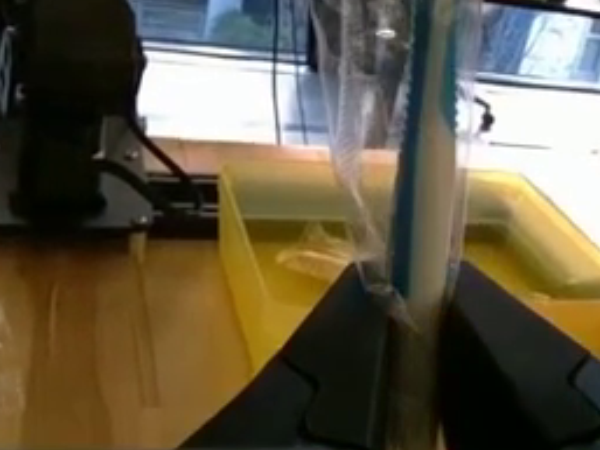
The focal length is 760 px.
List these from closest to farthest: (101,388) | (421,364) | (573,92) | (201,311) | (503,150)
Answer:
(421,364)
(101,388)
(201,311)
(503,150)
(573,92)

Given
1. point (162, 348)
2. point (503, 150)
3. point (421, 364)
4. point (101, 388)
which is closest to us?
point (421, 364)

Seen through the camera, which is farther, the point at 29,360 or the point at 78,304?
the point at 78,304

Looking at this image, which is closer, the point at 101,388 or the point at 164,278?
the point at 101,388

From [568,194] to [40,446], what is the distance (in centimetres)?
285.8

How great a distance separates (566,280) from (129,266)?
31.2 centimetres

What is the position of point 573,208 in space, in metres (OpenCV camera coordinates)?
(1.053, -0.065, 2.857)

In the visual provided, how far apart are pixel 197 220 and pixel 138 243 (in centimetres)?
5.0

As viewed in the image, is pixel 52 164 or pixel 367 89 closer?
pixel 367 89

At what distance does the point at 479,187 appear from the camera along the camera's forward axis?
0.63m

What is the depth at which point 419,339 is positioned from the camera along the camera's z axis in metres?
0.09

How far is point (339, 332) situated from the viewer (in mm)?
81

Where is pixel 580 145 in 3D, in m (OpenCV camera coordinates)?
(1.333, -0.378, 3.499)

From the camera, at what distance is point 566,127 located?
3.69 meters

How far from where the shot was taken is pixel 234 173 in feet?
1.84

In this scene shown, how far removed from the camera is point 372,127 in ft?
0.30

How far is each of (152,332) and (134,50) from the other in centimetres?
18.1

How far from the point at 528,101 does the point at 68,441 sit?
12.838 feet

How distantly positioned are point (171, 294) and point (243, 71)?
10.334 ft

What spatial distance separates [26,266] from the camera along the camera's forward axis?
0.50 m

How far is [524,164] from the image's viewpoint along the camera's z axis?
10.361ft

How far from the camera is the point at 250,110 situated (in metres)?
3.10

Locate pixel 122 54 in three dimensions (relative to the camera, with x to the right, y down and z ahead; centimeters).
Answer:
(-11.4, -11.1, 48.9)
